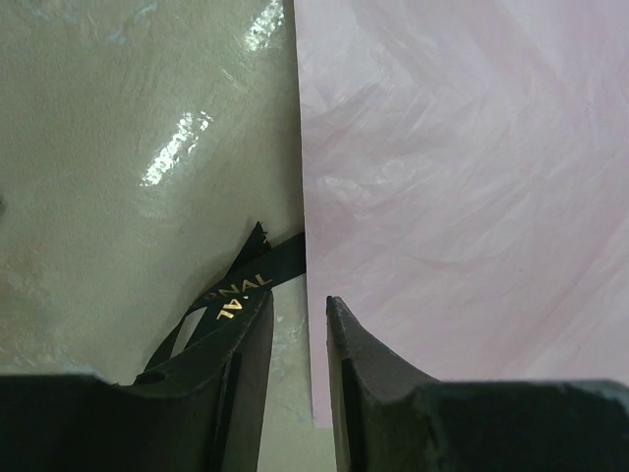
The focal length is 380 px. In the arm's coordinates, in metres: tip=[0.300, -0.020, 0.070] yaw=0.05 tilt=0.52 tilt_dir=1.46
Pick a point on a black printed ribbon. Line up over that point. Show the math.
Black printed ribbon: at (260, 267)
Spot straight below the gripper: (294, 254)
Offset right in the picture ≈ -0.016 m
Offset up in the picture ≈ -0.005 m
Picture right, in the arm's axes = (cos(yaw), sin(yaw)) = (cos(0.05), sin(0.05)) = (0.999, 0.050)
Picture up, in the arm's axes = (-sin(yaw), cos(yaw)) = (-0.050, 0.999)
Move = offset right × picture right + offset up × picture up = -0.016 × (0.999, 0.050) + (-0.005) × (-0.050, 0.999) = (-0.016, -0.006) m
Goal = tip + move = (0.300, -0.020) + (-0.016, -0.006) = (0.284, -0.026) m
Length of the move = √((-0.016)² + (-0.006)²) = 0.017 m
Lined up before moving (within 0.02 m)? 0.017 < 0.02, so yes
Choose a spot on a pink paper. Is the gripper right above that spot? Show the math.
Pink paper: at (466, 123)
Spot straight below the gripper: (294, 254)
Offset right in the picture ≈ 0.080 m
Offset up in the picture ≈ 0.065 m
Picture right, in the arm's axes = (cos(yaw), sin(yaw)) = (cos(0.05), sin(0.05)) = (0.999, 0.050)
Picture up, in the arm's axes = (-sin(yaw), cos(yaw)) = (-0.050, 0.999)
Move = offset right × picture right + offset up × picture up = 0.080 × (0.999, 0.050) + 0.065 × (-0.050, 0.999) = (0.077, 0.069) m
Goal = tip + move = (0.300, -0.020) + (0.077, 0.069) = (0.377, 0.049) m
Length of the move = √(0.077² + 0.069²) = 0.103 m
Lined up (within 0.02 m)? 0.103 ≥ 0.02, so no
